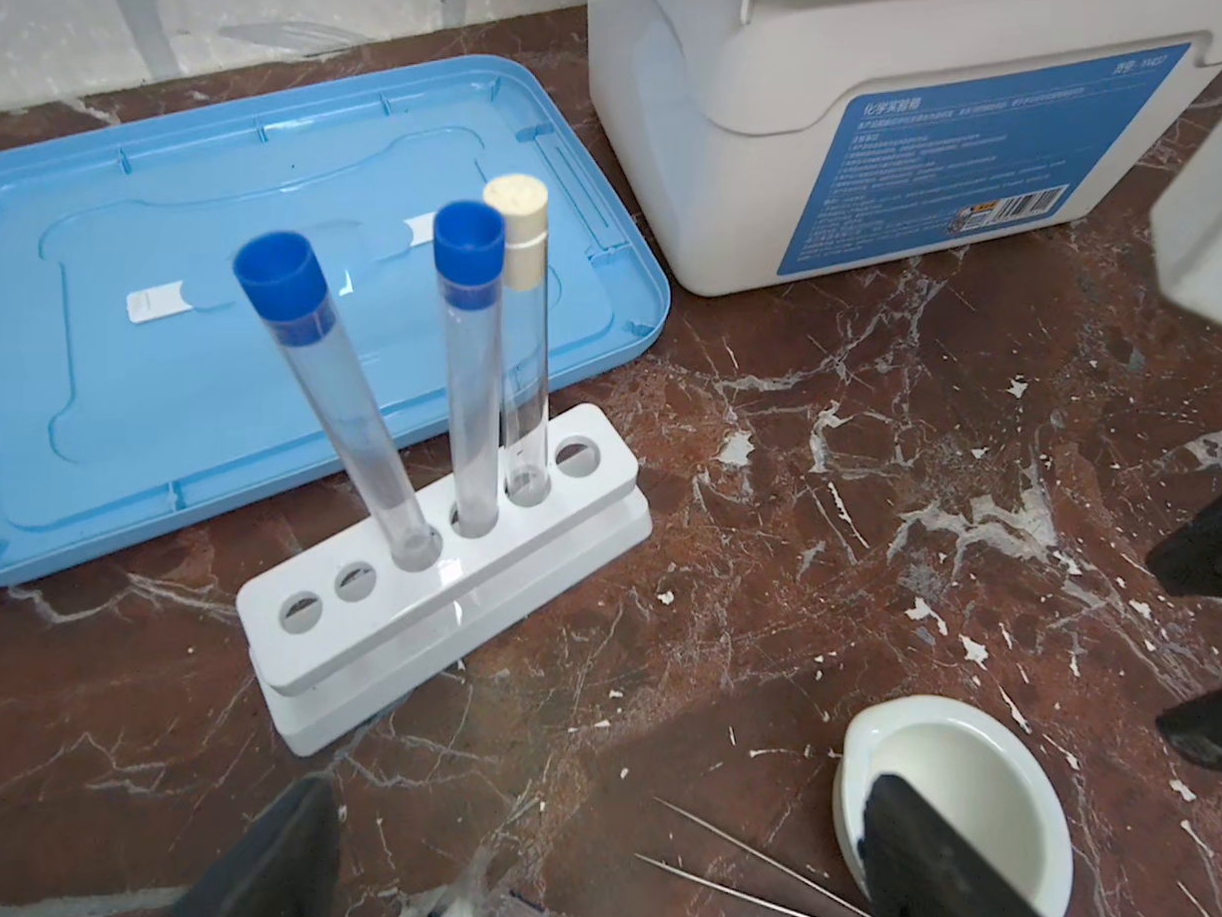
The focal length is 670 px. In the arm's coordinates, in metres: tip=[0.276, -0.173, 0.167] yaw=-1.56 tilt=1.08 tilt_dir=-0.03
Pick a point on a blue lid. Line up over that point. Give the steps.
Blue lid: at (62, 359)
Spot straight below the gripper: (559, 890)
Offset right in the picture ≈ -0.234 m
Offset up in the picture ≈ 0.197 m
Picture right, in the arm's axes = (cos(yaw), sin(yaw)) = (cos(-1.56), sin(-1.56)) = (0.011, -1.000)
Picture up, in the arm's axes = (-sin(yaw), cos(yaw)) = (1.000, 0.011)
Move = offset right * picture right + offset up * picture up = -0.234 * (0.011, -1.000) + 0.197 * (1.000, 0.011) = (0.194, 0.236) m
Target = tip + move = (0.276, -0.173) + (0.194, 0.236) = (0.470, 0.063) m
Length of the move = sqrt(0.194^2 + 0.236^2) = 0.306 m
Lined up before the move (within 0.02 m)? 0.306 >= 0.02, so no
